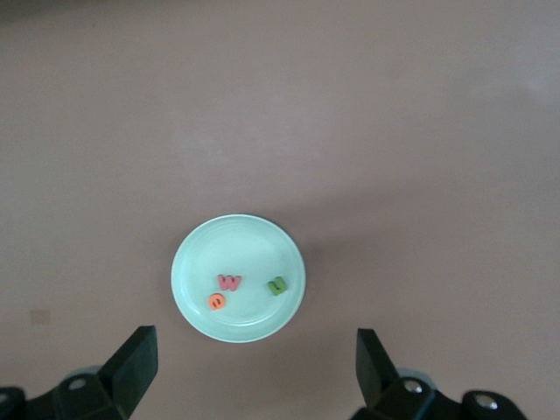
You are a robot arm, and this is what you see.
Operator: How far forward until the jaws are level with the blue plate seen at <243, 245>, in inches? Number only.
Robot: 14.0
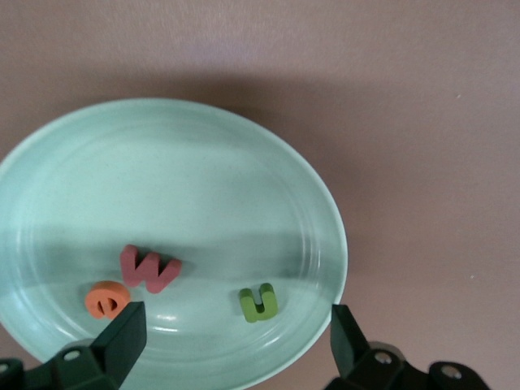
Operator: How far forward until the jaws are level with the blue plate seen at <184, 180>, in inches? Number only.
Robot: 0.8
